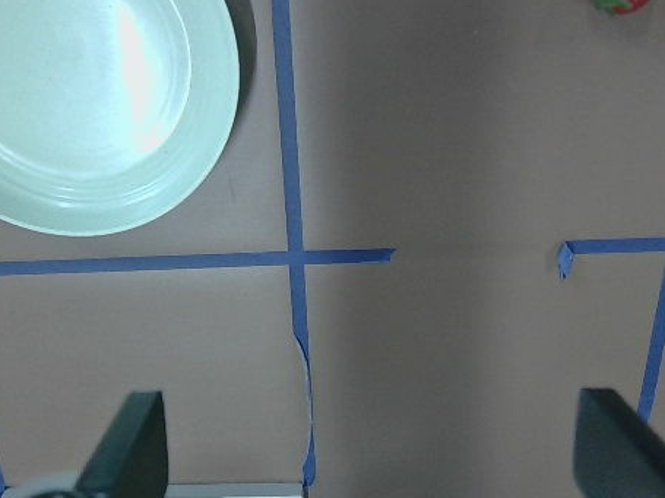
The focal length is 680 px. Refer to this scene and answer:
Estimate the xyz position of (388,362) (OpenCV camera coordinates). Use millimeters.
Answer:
(38, 78, 470)

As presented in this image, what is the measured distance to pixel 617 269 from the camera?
43.8cm

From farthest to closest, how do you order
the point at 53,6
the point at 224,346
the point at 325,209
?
the point at 224,346, the point at 325,209, the point at 53,6

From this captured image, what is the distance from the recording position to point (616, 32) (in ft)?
1.224

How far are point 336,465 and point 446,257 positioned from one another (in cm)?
18.6

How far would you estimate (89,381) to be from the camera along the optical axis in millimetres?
479

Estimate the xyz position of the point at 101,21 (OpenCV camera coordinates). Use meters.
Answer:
(-0.125, -0.124, 0.366)

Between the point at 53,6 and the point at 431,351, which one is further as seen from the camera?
the point at 431,351

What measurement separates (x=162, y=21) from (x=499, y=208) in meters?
0.223

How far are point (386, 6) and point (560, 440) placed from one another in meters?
0.329

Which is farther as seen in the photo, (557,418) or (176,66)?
(557,418)

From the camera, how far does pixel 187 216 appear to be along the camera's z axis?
42.2cm

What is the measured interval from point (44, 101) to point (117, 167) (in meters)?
0.054

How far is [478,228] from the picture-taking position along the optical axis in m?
0.425

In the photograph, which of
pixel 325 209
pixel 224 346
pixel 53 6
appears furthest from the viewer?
pixel 224 346

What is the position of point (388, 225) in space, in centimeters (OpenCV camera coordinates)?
(3.4, -1.5, 42.5)

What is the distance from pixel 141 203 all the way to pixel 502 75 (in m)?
0.220

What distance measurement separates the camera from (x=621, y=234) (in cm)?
42.7

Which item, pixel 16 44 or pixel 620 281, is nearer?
pixel 16 44

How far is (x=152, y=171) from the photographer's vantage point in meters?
0.397

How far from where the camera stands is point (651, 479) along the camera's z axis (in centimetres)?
11.2

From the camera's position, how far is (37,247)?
432mm

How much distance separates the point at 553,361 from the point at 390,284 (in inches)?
5.00
